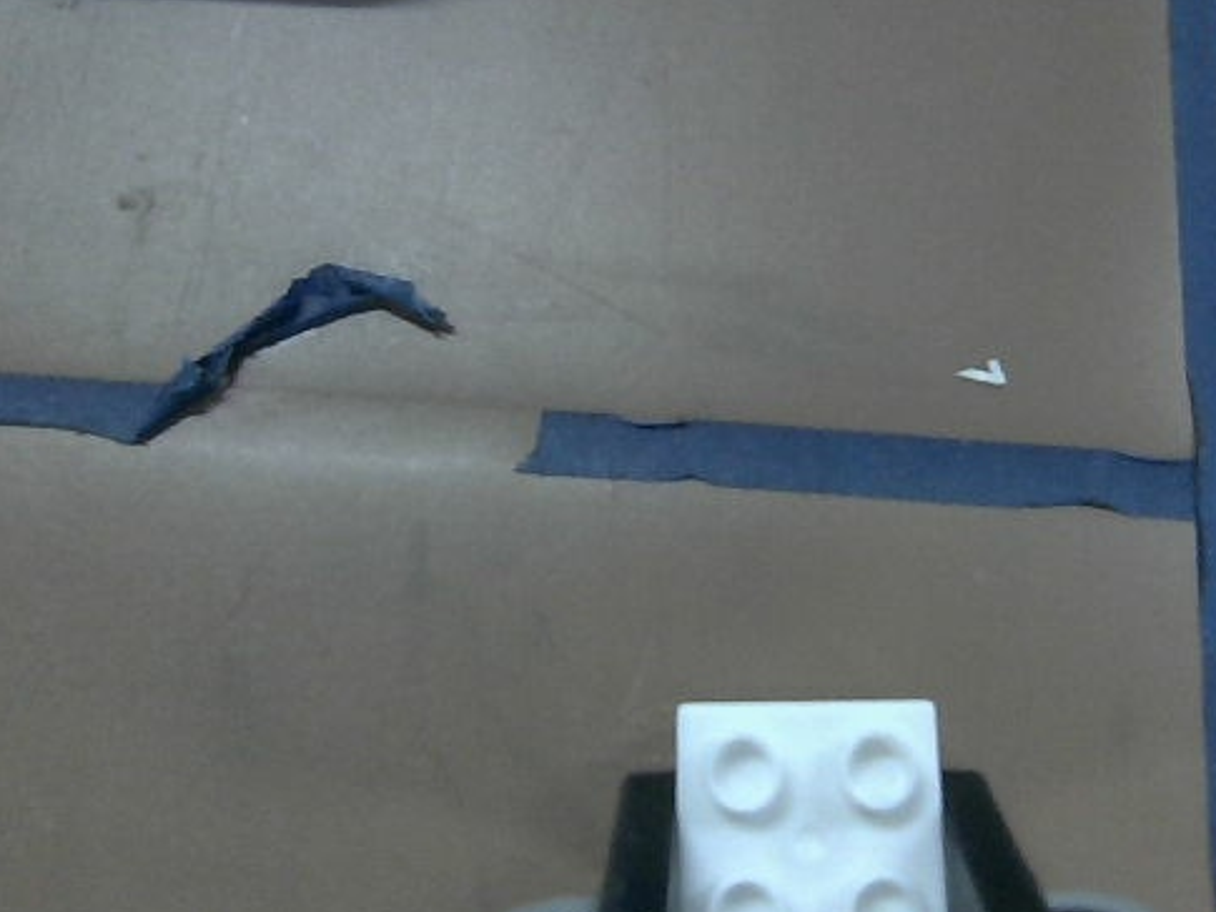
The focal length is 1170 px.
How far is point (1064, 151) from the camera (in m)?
0.192
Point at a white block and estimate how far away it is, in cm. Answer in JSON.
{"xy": [808, 865], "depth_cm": 14.1}
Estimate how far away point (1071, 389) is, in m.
0.182
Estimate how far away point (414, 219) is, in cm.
18.7
